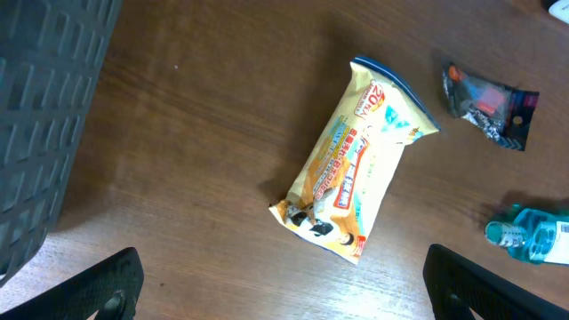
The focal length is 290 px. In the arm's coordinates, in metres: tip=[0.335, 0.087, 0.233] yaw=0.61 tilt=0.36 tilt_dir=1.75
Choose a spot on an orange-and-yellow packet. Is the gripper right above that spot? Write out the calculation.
Orange-and-yellow packet: at (329, 208)
Going straight down, the gripper lands at: (252, 161)
Gap right in the picture ≈ 0.076 m
Gap up in the picture ≈ -0.042 m
Picture right, in the arm's axes = (cos(yaw), sin(yaw)) = (cos(0.61), sin(0.61)) = (0.820, 0.573)
Picture up, in the arm's axes = (-sin(yaw), cos(yaw)) = (-0.573, 0.820)
Move = gap right × picture right + gap up × picture up = 0.076 × (0.820, 0.573) + (-0.042) × (-0.573, 0.820) = (0.086, 0.009) m
New position = tip + move = (0.335, 0.087) + (0.086, 0.009) = (0.421, 0.096) m
Distance to move = √(0.086² + 0.009²) = 0.086 m
Lined up (within 0.02 m)? 0.086 ≥ 0.02, so no
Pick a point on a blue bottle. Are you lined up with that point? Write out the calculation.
Blue bottle: at (534, 236)
Going straight down, the gripper lands at: (252, 161)
Gap right in the picture ≈ 0.360 m
Gap up in the picture ≈ -0.096 m
Picture right, in the arm's axes = (cos(yaw), sin(yaw)) = (cos(0.61), sin(0.61)) = (0.820, 0.573)
Picture up, in the arm's axes = (-sin(yaw), cos(yaw)) = (-0.573, 0.820)
Move = gap right × picture right + gap up × picture up = 0.360 × (0.820, 0.573) + (-0.096) × (-0.573, 0.820) = (0.350, 0.128) m
New position = tip + move = (0.335, 0.087) + (0.350, 0.128) = (0.685, 0.215) m
Distance to move = √(0.350² + 0.128²) = 0.373 m
Lined up (within 0.02 m)? 0.373 ≥ 0.02, so no
